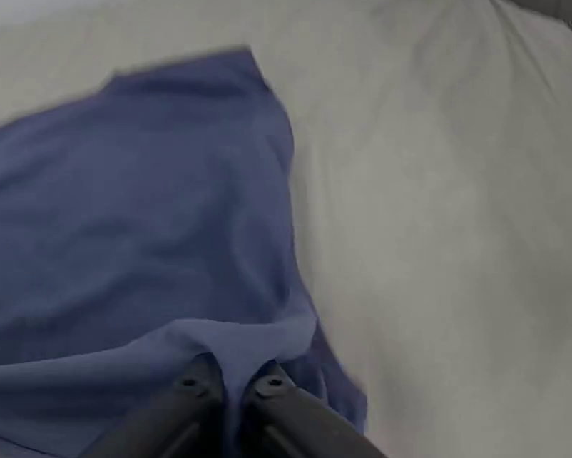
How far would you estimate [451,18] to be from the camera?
57.8 centimetres

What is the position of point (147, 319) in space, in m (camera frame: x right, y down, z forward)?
(-0.091, 0.062, 0.255)

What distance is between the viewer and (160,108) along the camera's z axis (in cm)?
40.2

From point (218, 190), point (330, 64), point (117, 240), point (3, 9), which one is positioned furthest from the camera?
point (3, 9)

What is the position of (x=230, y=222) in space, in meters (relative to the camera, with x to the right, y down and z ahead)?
(-0.042, -0.005, 0.309)

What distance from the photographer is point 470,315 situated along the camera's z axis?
0.261 meters

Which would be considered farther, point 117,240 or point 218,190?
point 218,190

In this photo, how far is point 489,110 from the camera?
0.397 m

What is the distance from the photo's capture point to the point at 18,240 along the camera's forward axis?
0.295m

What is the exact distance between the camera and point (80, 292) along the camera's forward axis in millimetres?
263

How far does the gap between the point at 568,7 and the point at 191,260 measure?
676mm

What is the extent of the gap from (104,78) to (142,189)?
26.1cm

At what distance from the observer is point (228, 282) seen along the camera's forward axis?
0.912 feet

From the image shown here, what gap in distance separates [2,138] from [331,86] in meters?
0.395

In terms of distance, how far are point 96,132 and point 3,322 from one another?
0.225 m

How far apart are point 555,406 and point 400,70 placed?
0.397m

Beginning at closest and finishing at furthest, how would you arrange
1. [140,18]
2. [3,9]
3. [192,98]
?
[192,98] < [140,18] < [3,9]

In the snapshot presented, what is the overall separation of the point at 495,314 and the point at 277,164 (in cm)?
21.3

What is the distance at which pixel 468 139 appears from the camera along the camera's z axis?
370mm

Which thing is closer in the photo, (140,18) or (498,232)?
(498,232)

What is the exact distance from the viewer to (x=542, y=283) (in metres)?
0.268

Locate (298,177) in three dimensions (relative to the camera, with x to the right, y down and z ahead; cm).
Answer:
(1.1, -4.4, 35.0)

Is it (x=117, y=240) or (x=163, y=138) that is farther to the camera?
(x=163, y=138)
